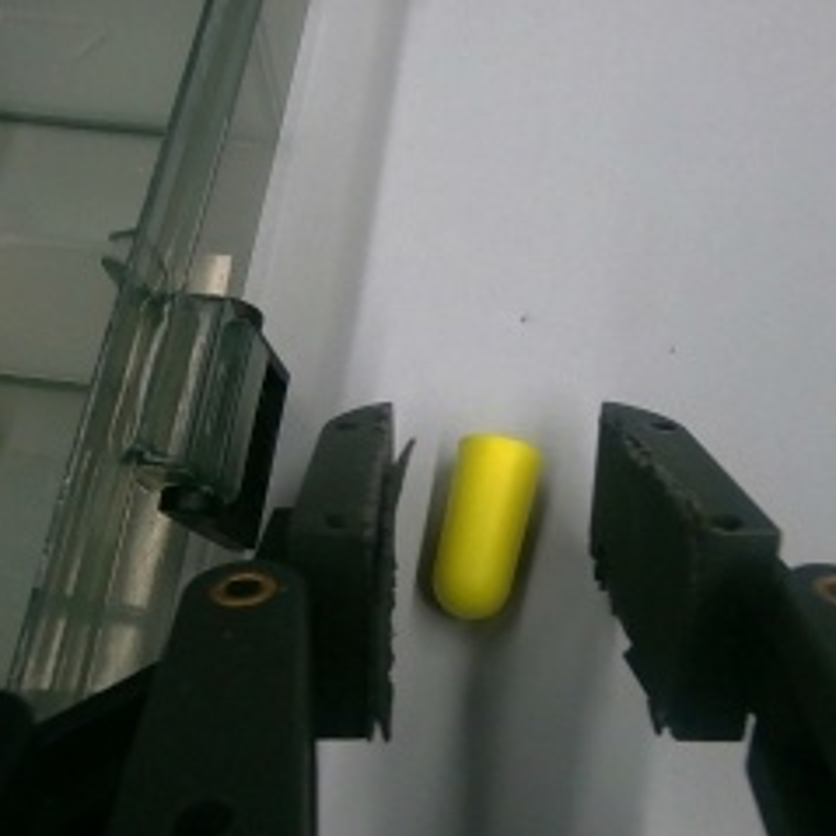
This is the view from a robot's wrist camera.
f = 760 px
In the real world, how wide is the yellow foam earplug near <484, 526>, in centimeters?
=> ~1.2 cm
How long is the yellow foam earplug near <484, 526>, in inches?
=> ~1.0 in
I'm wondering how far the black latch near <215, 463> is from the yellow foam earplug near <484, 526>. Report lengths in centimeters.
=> ~3.8 cm
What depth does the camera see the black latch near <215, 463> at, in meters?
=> ~0.087 m
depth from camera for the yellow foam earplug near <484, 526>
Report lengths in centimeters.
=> ~10.4 cm
